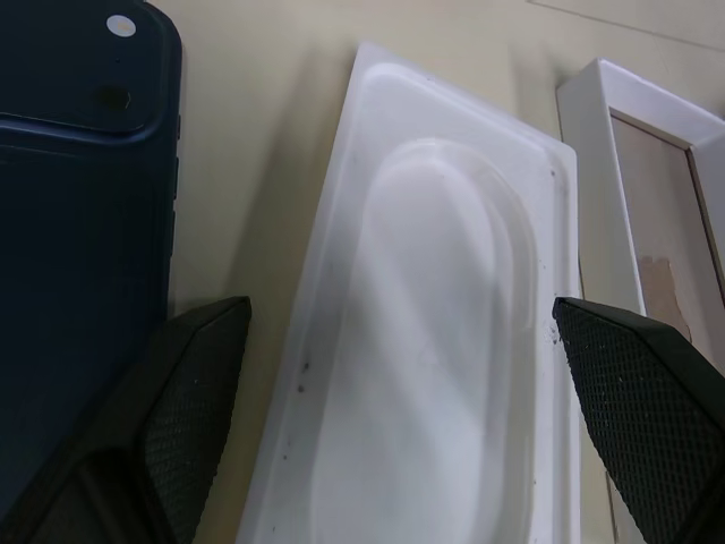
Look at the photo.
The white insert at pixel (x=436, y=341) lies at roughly 13 centimeters from the camera.
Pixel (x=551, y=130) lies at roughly 19 centimeters from the camera.
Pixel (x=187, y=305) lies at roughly 10 centimeters from the camera.
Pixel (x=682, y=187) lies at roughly 24 centimeters from the camera.
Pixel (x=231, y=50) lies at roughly 13 centimeters from the camera.
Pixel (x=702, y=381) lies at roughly 6 centimeters from the camera.
